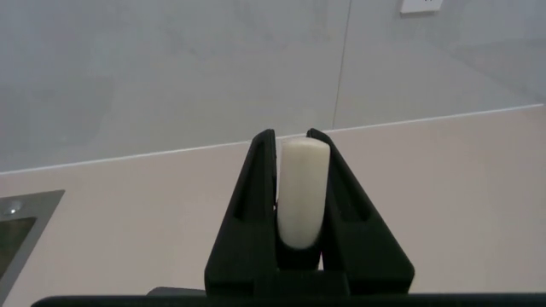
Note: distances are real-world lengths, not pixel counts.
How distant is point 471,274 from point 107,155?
2.382ft

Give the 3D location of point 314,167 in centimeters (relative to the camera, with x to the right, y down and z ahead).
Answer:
(1.2, 0.3, 7.7)

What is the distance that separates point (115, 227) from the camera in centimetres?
49.6

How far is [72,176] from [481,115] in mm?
1005

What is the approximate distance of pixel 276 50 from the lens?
53.8cm

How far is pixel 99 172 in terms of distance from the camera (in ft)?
1.990

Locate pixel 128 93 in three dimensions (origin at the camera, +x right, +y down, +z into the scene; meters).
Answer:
(-0.278, -0.127, 0.544)

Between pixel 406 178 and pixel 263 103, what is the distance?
33.6cm

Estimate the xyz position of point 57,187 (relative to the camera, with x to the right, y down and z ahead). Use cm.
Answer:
(-44.4, 6.1, 57.8)

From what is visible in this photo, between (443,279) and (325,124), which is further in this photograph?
(325,124)

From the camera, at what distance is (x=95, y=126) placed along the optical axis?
1.898 ft

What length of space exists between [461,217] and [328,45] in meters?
0.401

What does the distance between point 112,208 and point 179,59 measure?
311 millimetres

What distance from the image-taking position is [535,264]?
1.367ft

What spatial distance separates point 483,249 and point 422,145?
0.868 feet

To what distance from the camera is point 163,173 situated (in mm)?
596

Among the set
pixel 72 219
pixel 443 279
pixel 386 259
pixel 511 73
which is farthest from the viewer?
pixel 511 73

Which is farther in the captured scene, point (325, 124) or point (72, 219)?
point (325, 124)

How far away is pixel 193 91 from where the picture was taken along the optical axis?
564mm

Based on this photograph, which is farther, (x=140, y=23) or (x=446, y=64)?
(x=446, y=64)

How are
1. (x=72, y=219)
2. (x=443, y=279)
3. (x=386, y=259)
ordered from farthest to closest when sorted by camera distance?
(x=72, y=219), (x=443, y=279), (x=386, y=259)

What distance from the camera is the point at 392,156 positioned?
609 millimetres

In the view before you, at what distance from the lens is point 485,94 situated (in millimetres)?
687
